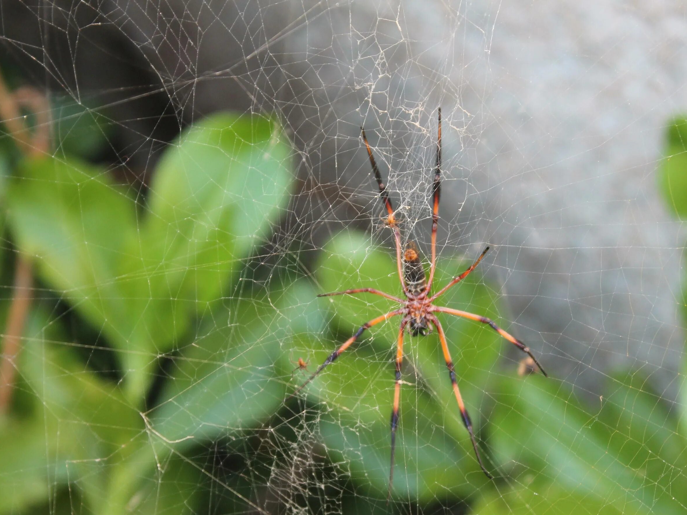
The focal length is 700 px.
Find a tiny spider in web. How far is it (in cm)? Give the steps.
Location: (418, 303)
Edge pixels: (389, 494), (437, 112)
Size in the image = sqrt((437 - 389)^2 + (494 - 112)^2) = 385 px
True size ≈ 11.2 cm
Distance from the camera = focal length * true size / size in the image = 700 * 11.2 / 385 = 20.4 cm
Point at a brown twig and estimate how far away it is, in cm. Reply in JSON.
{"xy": [12, 335], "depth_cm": 20.2}
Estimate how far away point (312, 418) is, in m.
0.21
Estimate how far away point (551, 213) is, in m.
0.22
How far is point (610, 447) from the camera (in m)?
0.18
